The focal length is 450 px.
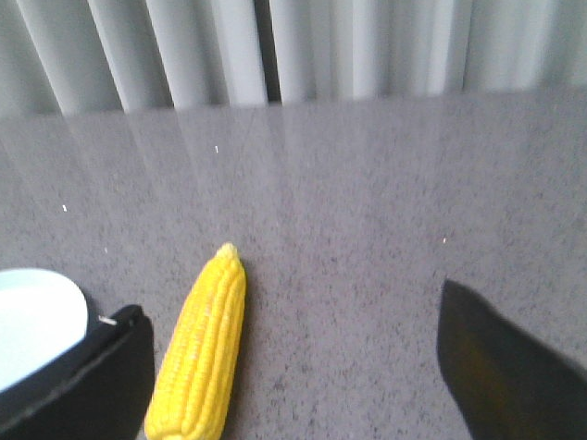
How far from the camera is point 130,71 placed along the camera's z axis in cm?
71.4

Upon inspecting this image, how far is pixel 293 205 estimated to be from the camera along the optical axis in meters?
0.498

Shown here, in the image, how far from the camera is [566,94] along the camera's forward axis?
642 mm

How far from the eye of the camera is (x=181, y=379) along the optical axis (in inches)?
11.26

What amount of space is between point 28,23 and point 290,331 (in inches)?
24.32

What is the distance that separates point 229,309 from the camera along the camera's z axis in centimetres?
34.1

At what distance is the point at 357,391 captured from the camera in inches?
12.75

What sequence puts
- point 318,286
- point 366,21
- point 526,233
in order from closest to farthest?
point 318,286 → point 526,233 → point 366,21

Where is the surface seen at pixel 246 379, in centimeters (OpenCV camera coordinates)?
(-3.4, 11.7, 33.9)

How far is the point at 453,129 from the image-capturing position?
59.3 cm

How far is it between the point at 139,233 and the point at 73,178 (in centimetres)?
16.8

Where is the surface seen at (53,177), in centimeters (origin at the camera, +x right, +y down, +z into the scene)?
(-31.2, -5.6, 59.3)

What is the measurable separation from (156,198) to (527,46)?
0.550m

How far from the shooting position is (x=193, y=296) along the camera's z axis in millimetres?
349

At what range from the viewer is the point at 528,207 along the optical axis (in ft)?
1.508

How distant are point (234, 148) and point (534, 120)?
39.2 centimetres

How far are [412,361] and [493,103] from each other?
44.5 centimetres

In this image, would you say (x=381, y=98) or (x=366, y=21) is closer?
(x=366, y=21)

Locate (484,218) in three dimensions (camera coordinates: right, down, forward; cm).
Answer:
(18.8, -0.2, 45.3)

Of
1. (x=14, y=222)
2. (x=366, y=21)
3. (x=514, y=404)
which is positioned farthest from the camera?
(x=366, y=21)

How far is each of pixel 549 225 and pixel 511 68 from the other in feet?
1.139

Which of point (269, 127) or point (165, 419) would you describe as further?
point (269, 127)
